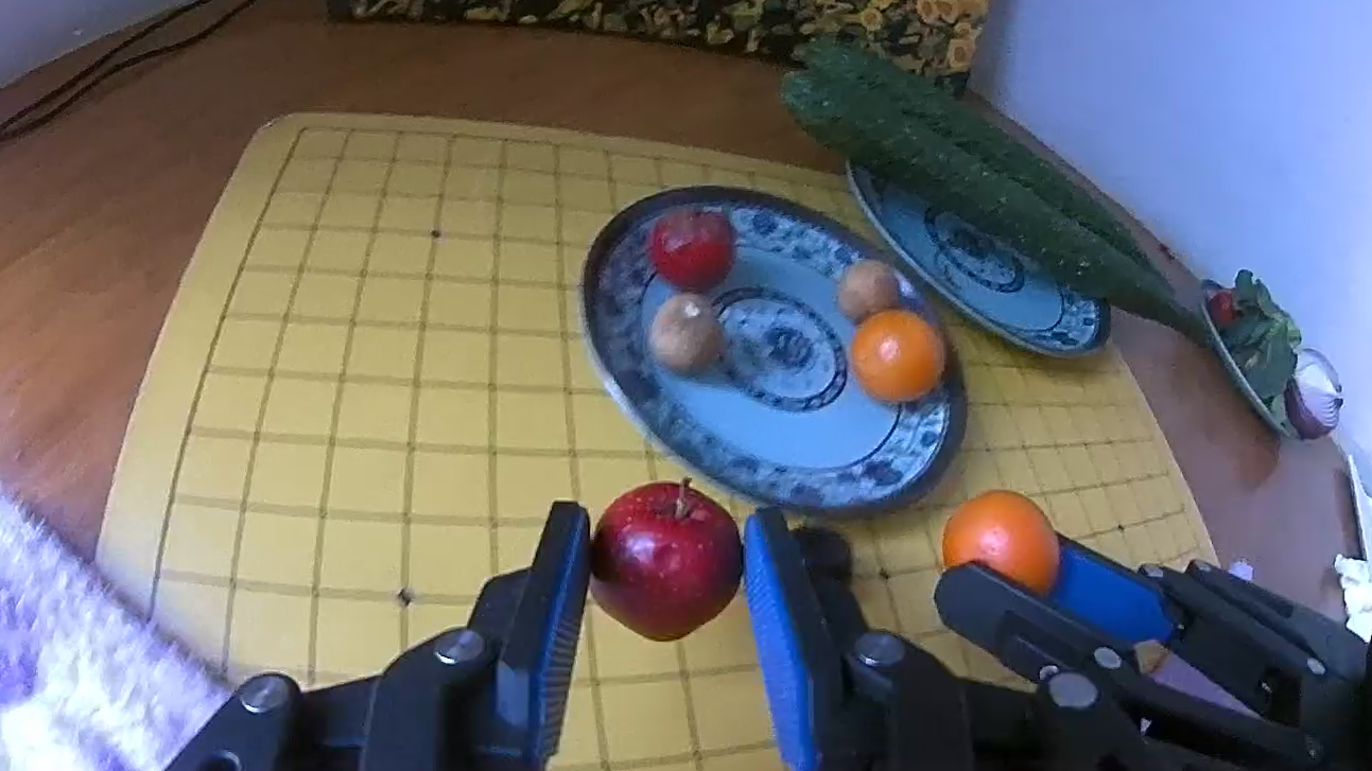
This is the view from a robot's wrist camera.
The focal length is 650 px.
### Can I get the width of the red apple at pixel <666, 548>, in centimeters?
Roughly 3.0cm.

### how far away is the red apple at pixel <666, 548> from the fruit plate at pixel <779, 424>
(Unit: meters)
approx 0.102m

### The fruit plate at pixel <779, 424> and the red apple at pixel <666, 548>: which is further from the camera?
My answer is the fruit plate.

